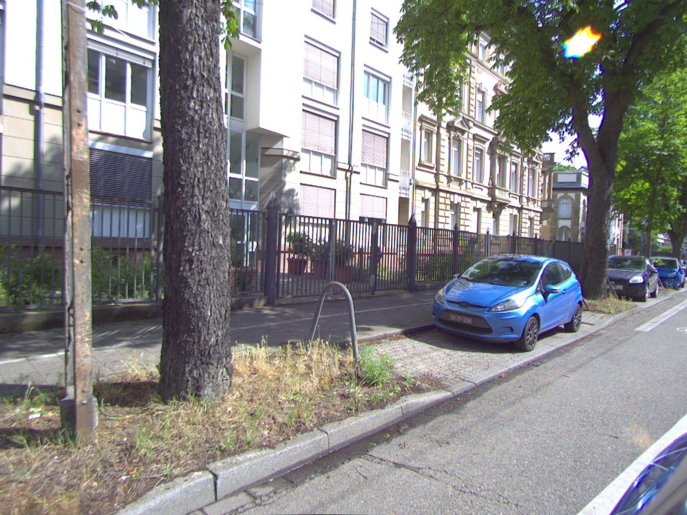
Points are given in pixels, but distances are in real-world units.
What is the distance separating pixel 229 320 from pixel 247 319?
32 cm

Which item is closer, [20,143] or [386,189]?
[20,143]

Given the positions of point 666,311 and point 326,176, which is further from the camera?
point 326,176

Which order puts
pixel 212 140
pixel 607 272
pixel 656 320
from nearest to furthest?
pixel 212 140, pixel 656 320, pixel 607 272

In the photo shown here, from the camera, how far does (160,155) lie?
13.1 metres

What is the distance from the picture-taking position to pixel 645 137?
19727mm

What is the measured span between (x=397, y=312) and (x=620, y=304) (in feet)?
22.2

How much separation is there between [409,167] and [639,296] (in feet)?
38.8

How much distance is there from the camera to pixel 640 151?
18.1 m

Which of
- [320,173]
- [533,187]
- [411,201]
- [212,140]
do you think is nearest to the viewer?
[212,140]

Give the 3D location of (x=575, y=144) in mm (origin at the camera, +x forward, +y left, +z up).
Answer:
(12235, -6457, 3028)

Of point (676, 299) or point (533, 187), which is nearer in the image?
point (676, 299)

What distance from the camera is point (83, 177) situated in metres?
2.69

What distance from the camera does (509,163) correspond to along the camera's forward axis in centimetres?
3219

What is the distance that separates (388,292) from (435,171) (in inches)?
569

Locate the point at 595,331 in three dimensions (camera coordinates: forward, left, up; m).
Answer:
(8.95, -5.09, -1.45)

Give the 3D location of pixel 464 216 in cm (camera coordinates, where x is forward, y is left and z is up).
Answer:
(2712, -755, 248)

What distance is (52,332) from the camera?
5.87 meters

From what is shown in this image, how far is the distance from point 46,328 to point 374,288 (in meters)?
7.81

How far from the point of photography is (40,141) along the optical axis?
10644 mm

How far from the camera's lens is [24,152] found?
1052 centimetres

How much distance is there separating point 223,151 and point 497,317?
16.4 feet

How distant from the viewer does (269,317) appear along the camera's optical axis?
772cm
